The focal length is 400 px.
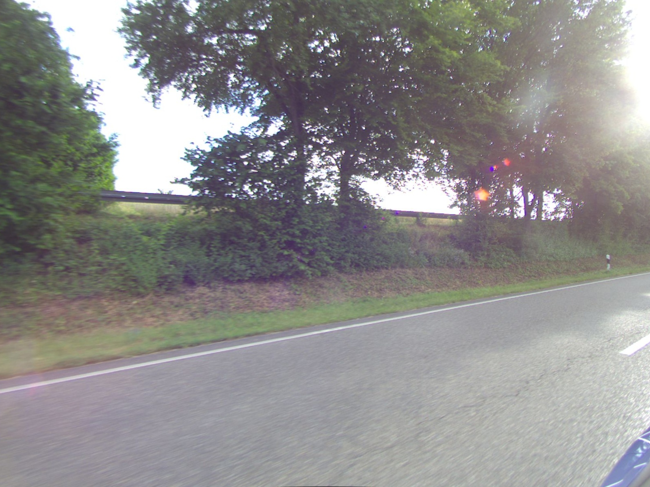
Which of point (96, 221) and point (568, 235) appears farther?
point (568, 235)

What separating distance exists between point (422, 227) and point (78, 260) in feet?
47.0

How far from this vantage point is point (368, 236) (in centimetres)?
1436

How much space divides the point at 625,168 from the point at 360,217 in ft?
78.7

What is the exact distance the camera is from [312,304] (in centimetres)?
1012

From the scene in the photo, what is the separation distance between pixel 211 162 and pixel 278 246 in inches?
115

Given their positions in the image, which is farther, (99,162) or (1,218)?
(99,162)

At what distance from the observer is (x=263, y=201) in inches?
473

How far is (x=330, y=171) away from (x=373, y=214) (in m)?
2.31

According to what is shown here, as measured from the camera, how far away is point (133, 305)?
335 inches

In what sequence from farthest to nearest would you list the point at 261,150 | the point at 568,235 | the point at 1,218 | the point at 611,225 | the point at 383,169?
the point at 611,225
the point at 568,235
the point at 383,169
the point at 261,150
the point at 1,218

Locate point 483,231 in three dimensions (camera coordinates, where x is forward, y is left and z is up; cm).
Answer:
(1980, -782, 59)

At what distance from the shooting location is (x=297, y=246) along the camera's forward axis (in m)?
12.5

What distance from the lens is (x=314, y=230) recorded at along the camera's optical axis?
12.5m

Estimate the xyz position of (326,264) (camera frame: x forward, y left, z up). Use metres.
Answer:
(13.21, -0.04, -0.66)

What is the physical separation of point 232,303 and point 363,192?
23.5ft

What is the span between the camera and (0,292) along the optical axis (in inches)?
295

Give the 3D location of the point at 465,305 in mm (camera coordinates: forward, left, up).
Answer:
(9294, -3250, -1373)

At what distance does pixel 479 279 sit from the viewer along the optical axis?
17.5 m

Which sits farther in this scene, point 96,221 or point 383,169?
point 383,169

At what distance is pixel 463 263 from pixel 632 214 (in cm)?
3104

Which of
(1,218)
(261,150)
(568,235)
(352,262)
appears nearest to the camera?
(1,218)

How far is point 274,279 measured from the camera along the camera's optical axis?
11.5m
